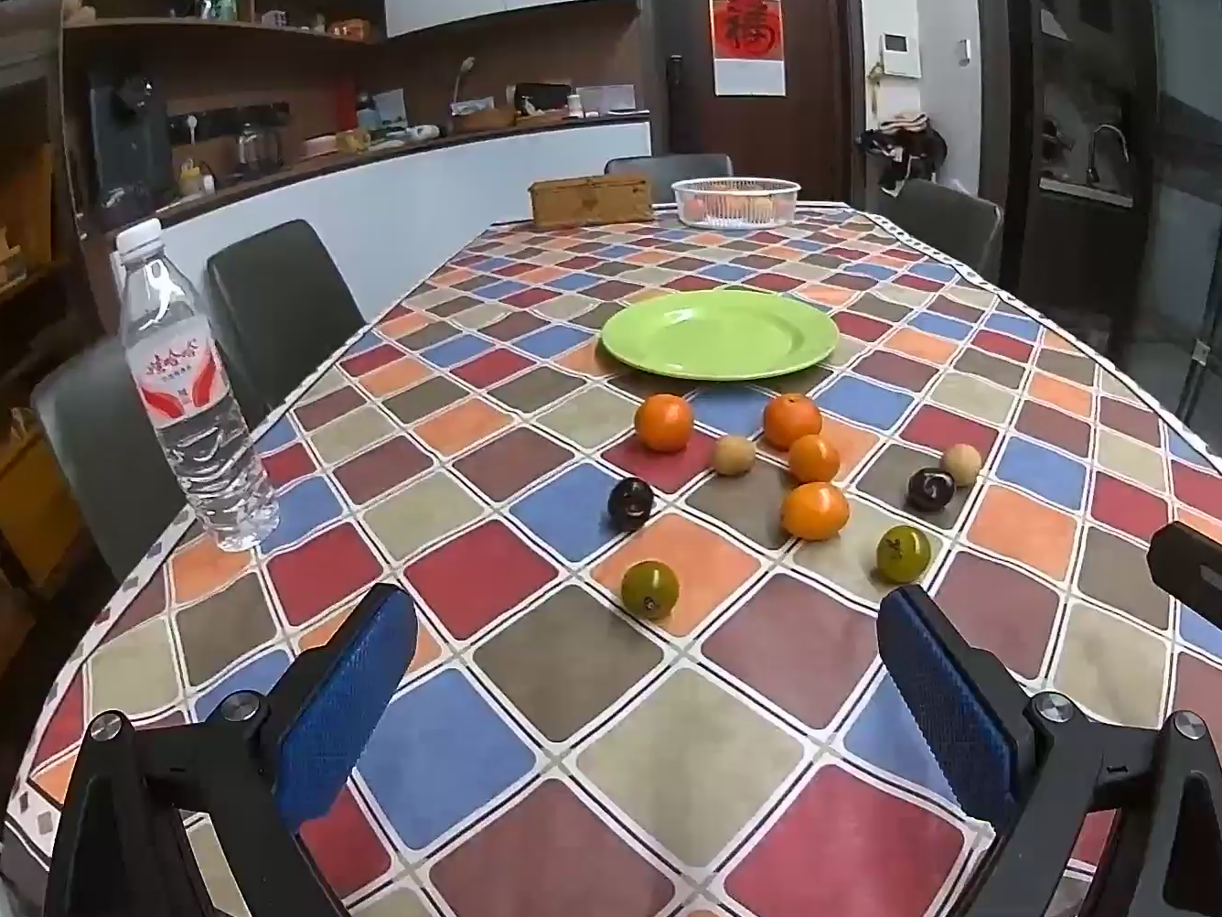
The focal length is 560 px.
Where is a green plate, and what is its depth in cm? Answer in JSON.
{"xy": [701, 333], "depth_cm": 54.1}
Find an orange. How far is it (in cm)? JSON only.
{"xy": [665, 420], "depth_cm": 35.9}
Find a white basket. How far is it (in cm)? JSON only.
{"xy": [706, 201], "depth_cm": 99.1}
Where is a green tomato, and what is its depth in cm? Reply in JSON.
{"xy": [905, 552], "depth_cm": 24.8}
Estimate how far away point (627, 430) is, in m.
0.401
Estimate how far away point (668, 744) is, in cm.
19.7
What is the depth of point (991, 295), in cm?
64.7
